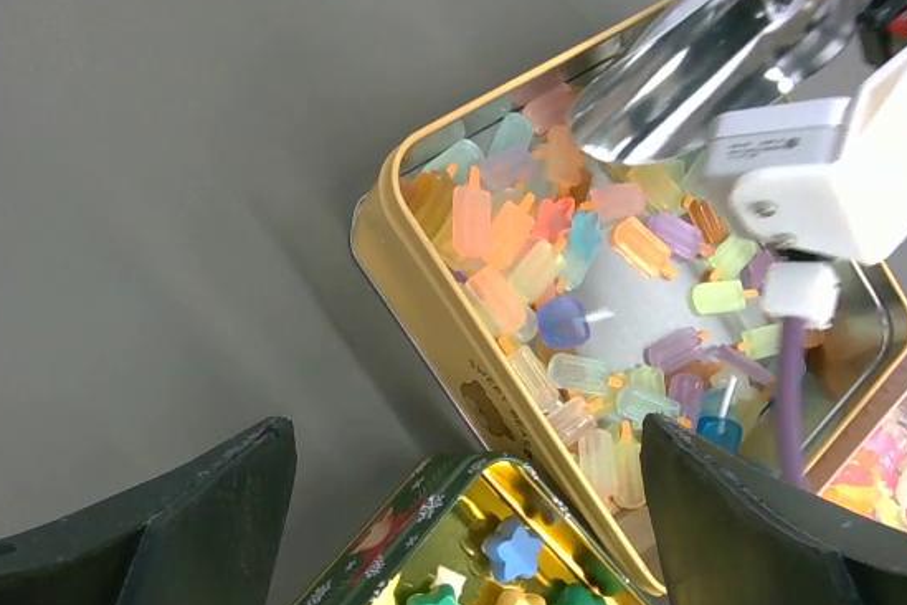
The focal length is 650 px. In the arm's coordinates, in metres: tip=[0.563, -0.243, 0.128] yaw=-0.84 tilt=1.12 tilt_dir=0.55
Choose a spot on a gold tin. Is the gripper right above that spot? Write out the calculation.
Gold tin: at (869, 339)
Spot straight below the gripper: (372, 455)
Error right in the image ≈ 0.226 m
Error up in the image ≈ 0.057 m
Image right, in the arm's axes = (cos(yaw), sin(yaw)) = (cos(-0.84), sin(-0.84)) = (0.667, -0.745)
Image up, in the arm's axes = (-sin(yaw), cos(yaw)) = (0.745, 0.667)
Move = error right · image right + error up · image up = 0.226 · (0.667, -0.745) + 0.057 · (0.745, 0.667) = (0.193, -0.130) m
Goal = tip + move = (0.563, -0.243) + (0.193, -0.130) = (0.756, -0.373) m
Distance to move = √(0.193² + (-0.130)²) = 0.233 m
Lined up (within 0.02 m)? 0.233 ≥ 0.02, so no
